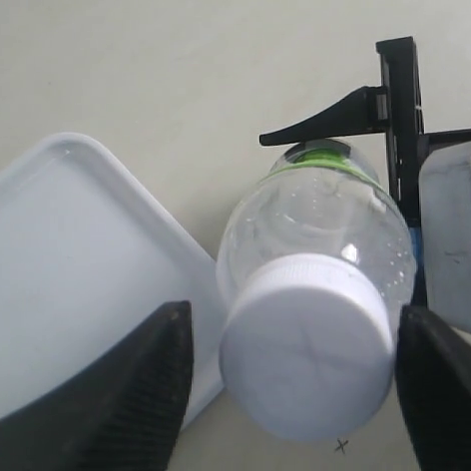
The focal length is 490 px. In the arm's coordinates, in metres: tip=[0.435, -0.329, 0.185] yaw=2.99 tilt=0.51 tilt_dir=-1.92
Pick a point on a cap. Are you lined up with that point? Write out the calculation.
Cap: pixel (308, 356)
Where the gripper would land: (302, 340)
Gap right in the image ≈ -0.001 m
Gap up in the image ≈ 0.000 m
Image right, in the arm's axes = (cos(yaw), sin(yaw)) = (cos(2.99), sin(2.99)) = (-0.989, 0.151)
Image up, in the arm's axes = (-sin(yaw), cos(yaw)) = (-0.151, -0.989)
Move = gap right × image right + gap up × image up = -0.001 × (-0.989, 0.151) + 0.000 × (-0.151, -0.989) = (0.001, 0.000) m
Goal = tip + move = (0.435, -0.329) + (0.001, 0.000) = (0.436, -0.329) m
Length of the move = √(0.001² + 0.000²) = 0.001 m
Lined up (within 0.02 m)? 0.001 < 0.02, so yes
